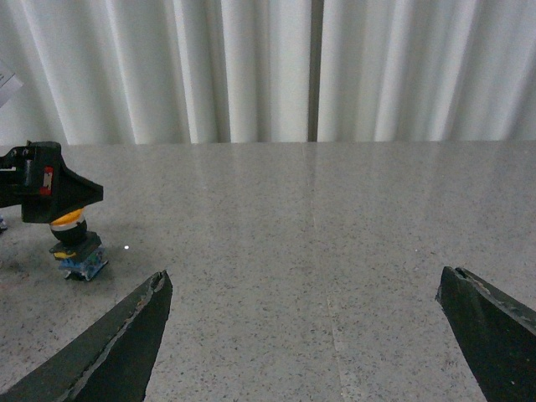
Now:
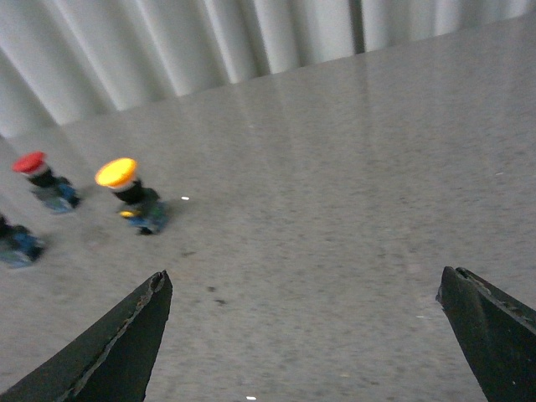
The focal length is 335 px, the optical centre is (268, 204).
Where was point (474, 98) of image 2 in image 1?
[401, 200]
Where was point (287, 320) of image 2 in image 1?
[216, 388]
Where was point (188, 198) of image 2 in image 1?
[129, 248]
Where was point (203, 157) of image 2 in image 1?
[151, 209]
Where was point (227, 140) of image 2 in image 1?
[179, 196]
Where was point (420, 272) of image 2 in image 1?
[345, 351]
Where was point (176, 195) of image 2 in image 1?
[117, 243]
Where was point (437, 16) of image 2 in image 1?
[377, 126]
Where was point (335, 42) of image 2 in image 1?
[292, 128]
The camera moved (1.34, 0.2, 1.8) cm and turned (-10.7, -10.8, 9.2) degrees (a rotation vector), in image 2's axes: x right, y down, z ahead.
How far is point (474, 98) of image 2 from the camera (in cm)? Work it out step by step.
Match in image 1: (401, 200)
Lens distortion: small
With the camera's turn undone = (401, 200) rotated by (10.7, 10.8, -9.2) degrees = (478, 103)
Disparity in y = 103 - 98 = 5 px, too small to triangulate
Depth ~ 42.0 cm
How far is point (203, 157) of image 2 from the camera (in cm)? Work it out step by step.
Match in image 1: (151, 209)
Lens distortion: small
With the camera's turn undone = (151, 209) rotated by (10.7, 10.8, -9.2) degrees = (215, 160)
Disparity in x = 215 - 203 = 12 px
Pixels from centre = 215 - 268 = -53 px
Depth = (focal length * move right - pixels from centre * move ahead) / disparity = (335 * 1.34 - (-53) * 1.8) / 12 = (448.9 - (-95.4)) / 12 = 544.3 / 12 = 45.4 cm
